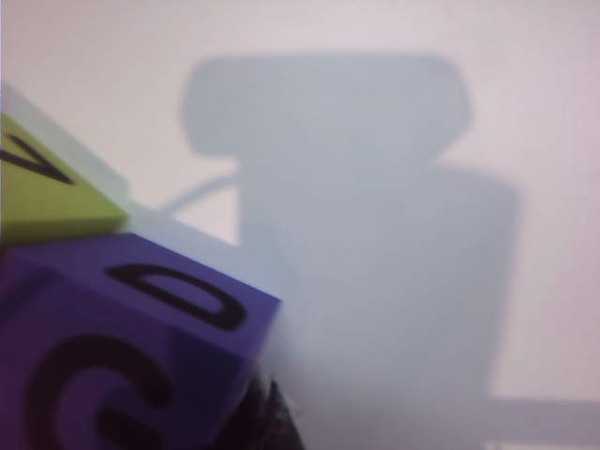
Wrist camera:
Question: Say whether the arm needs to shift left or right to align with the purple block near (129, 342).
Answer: left

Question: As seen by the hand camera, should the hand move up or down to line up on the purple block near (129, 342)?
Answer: up

